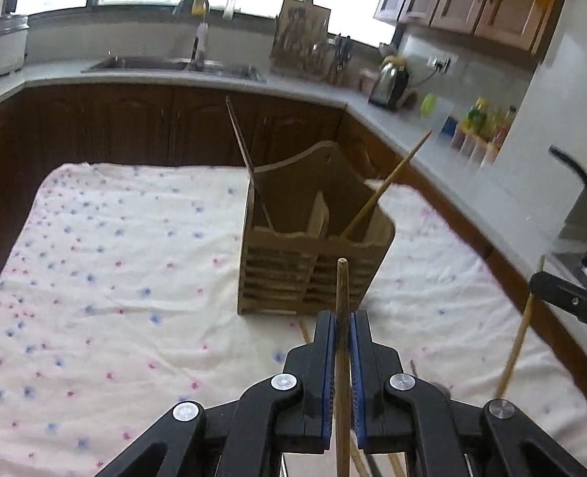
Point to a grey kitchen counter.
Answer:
(442,154)

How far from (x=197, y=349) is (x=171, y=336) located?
3.1 centimetres

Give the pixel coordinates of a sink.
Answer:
(172, 64)

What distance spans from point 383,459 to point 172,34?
6.125ft

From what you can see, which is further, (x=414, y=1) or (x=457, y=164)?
(x=414, y=1)

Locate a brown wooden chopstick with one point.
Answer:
(343, 403)

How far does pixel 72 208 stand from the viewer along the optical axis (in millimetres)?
417

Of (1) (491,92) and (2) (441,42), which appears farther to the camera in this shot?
(2) (441,42)

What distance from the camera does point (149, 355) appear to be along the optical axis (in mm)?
280

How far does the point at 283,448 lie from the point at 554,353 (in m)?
0.578

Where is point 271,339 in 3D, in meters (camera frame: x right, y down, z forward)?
(-0.026, 0.108, 0.334)

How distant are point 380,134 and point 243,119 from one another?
553 mm

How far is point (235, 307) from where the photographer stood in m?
0.357

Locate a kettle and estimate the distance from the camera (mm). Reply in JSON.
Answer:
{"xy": [390, 84], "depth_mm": 1301}

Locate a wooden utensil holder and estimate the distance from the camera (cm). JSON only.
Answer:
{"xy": [315, 242], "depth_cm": 30.2}

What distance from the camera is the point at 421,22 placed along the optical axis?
1157 millimetres

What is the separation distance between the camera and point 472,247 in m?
0.648

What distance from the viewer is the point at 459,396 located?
0.304 m

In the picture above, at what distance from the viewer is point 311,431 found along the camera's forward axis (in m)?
0.066

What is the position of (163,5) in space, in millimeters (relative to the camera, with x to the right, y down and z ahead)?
(-751, -1213, 1260)

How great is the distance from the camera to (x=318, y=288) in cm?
34.3

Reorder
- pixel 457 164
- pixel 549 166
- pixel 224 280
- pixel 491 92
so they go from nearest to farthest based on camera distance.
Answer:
pixel 224 280 → pixel 549 166 → pixel 457 164 → pixel 491 92

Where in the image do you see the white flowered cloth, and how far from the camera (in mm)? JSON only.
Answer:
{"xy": [130, 299], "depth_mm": 327}
